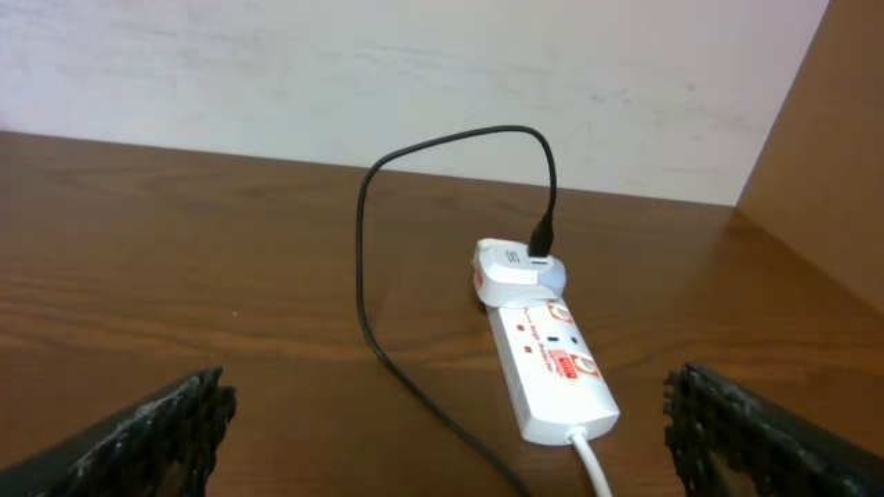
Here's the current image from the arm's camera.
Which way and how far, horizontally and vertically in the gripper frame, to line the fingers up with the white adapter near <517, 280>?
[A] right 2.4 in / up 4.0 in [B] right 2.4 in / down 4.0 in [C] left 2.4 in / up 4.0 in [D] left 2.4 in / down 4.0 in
[B]
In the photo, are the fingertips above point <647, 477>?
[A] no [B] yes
[B]
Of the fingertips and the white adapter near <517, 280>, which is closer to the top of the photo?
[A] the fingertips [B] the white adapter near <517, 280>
[B]
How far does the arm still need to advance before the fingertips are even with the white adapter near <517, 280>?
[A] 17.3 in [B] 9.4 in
[B]
